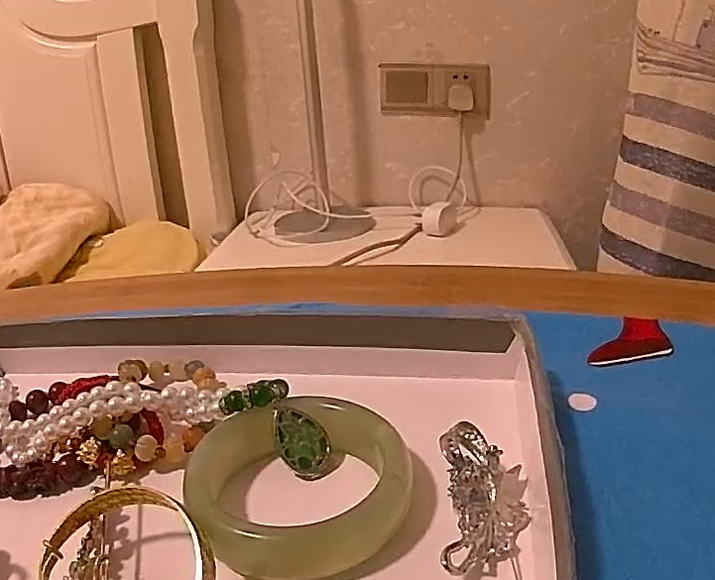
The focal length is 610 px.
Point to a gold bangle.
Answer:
(128, 568)

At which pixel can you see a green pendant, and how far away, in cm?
(301, 434), 21.9 cm

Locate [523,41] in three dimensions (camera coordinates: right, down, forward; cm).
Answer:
(26.5, -42.0, 92.2)

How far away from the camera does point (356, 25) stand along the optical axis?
94.7cm

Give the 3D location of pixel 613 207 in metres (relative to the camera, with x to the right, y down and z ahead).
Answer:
(0.325, -0.119, 0.738)

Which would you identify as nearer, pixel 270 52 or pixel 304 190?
pixel 270 52

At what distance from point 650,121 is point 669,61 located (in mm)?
82

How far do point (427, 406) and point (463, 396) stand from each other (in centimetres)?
1.7

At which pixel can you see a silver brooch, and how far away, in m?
[480, 499], 0.187 m

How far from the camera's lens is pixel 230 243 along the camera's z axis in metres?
0.960

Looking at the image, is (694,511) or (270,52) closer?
(694,511)

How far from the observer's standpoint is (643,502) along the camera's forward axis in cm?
19.6

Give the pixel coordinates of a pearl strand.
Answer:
(68, 409)

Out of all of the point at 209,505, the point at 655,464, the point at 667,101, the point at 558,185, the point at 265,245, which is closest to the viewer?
the point at 209,505

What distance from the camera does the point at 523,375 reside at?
9.64 inches

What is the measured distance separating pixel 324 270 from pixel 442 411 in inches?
6.97

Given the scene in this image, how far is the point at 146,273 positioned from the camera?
0.875m

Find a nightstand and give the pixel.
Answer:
[414, 252]

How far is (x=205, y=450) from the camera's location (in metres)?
0.207

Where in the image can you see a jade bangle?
(297, 491)

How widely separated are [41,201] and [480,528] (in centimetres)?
99.7

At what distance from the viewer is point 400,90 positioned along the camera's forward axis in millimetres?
982

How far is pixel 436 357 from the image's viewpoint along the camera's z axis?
26.9cm
